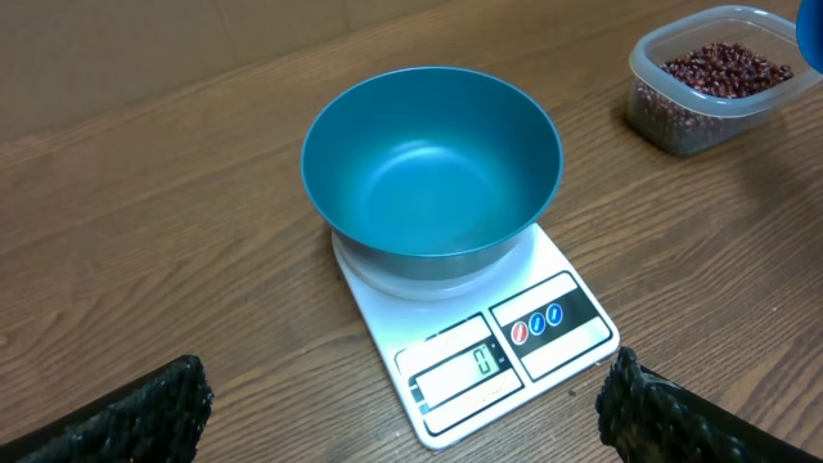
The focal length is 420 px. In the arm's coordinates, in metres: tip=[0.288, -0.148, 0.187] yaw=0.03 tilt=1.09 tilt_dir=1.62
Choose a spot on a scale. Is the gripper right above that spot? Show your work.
Scale: pixel (484, 335)
Where the gripper would land: below the picture
Gap right in the picture ≈ 0.044 m
Gap up in the picture ≈ 0.083 m
Picture right, in the arm's axes = (cos(yaw), sin(yaw)) = (cos(0.03), sin(0.03)) = (1.000, 0.030)
Picture up, in the arm's axes = (-sin(yaw), cos(yaw)) = (-0.030, 1.000)
Move = gap right * picture right + gap up * picture up = 0.044 * (1.000, 0.030) + 0.083 * (-0.030, 1.000) = (0.042, 0.084) m
Target = tip + move = (0.288, -0.148) + (0.042, 0.084) = (0.330, -0.064) m
Distance to move = sqrt(0.042^2 + 0.084^2) = 0.094 m
Lined up (within 0.02 m)? 0.094 >= 0.02, so no
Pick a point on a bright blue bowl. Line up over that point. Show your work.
Bright blue bowl: pixel (432, 160)
Where the gripper would land: below the picture
Gap right in the picture ≈ 0.013 m
Gap up in the picture ≈ 0.225 m
Picture right, in the arm's axes = (cos(yaw), sin(yaw)) = (cos(0.03), sin(0.03)) = (1.000, 0.030)
Picture up, in the arm's axes = (-sin(yaw), cos(yaw)) = (-0.030, 1.000)
Move = gap right * picture right + gap up * picture up = 0.013 * (1.000, 0.030) + 0.225 * (-0.030, 1.000) = (0.006, 0.225) m
Target = tip + move = (0.288, -0.148) + (0.006, 0.225) = (0.294, 0.077) m
Distance to move = sqrt(0.006^2 + 0.225^2) = 0.225 m
Lined up to begin with (within 0.02 m)? 0.225 >= 0.02, so no
